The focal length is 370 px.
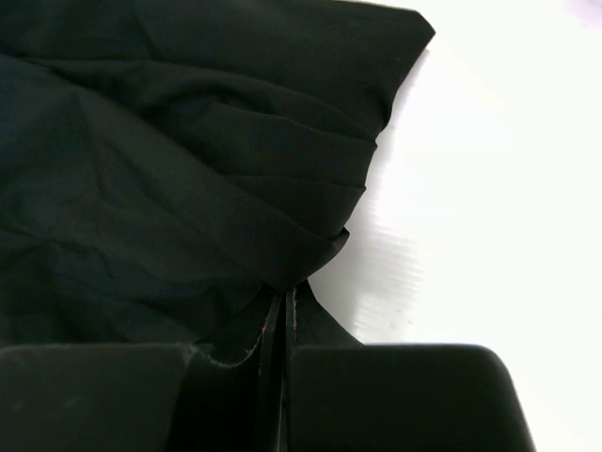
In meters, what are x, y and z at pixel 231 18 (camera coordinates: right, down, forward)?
(-0.032, -0.096, 0.168)

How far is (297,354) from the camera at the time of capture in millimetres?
34

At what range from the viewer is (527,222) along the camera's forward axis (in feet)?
0.538

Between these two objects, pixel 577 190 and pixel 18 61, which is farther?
pixel 18 61

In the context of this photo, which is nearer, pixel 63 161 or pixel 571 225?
pixel 571 225

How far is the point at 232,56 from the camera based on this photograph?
0.556ft

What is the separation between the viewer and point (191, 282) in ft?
0.577

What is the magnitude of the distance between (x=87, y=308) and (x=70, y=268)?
0.89 inches

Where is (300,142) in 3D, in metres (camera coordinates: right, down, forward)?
(-0.001, -0.037, 0.162)

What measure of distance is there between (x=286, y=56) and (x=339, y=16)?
28 mm

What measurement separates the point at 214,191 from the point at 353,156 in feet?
0.207

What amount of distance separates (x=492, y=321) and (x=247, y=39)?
0.568 ft

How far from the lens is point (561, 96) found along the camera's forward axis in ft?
0.504

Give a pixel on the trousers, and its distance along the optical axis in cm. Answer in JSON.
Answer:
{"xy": [179, 188], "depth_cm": 16.9}

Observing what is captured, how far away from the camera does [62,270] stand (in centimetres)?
19.4

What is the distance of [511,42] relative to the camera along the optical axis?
0.156 m

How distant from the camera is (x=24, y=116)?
0.187m
